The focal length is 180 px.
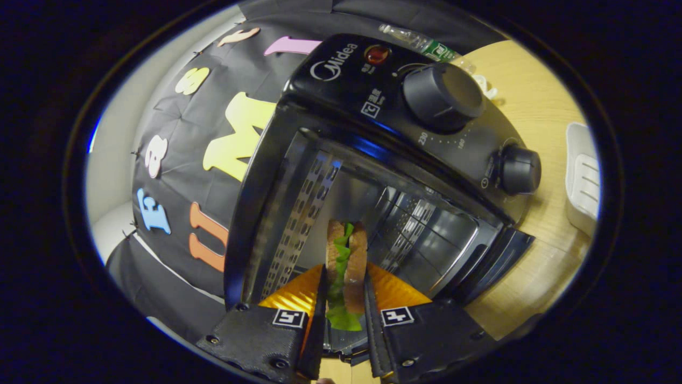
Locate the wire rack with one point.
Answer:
[421,224]

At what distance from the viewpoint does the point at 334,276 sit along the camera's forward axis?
0.369 ft

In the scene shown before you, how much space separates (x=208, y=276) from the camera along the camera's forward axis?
486 mm

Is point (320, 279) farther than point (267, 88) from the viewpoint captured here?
No

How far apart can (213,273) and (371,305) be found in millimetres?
765

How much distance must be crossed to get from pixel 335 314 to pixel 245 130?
2.058 feet

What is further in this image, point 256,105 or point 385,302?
point 256,105

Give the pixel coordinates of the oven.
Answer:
(340, 68)

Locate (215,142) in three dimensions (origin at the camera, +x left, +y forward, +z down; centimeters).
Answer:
(47.8, 50.6, -21.7)

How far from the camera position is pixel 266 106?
19.42 inches

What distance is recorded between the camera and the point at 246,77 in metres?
0.47

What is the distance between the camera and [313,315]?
6.4cm

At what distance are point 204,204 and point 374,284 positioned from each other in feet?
2.25

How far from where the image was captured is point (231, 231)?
88 millimetres

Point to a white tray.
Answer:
[582,181]

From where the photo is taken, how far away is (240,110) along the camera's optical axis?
492 millimetres

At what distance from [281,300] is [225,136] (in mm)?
656

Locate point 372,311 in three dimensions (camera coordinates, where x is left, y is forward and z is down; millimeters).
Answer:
(-16, 68, 69)

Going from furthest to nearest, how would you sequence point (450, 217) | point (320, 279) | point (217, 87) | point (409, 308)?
point (217, 87) > point (450, 217) > point (320, 279) > point (409, 308)

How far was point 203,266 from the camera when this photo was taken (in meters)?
0.49
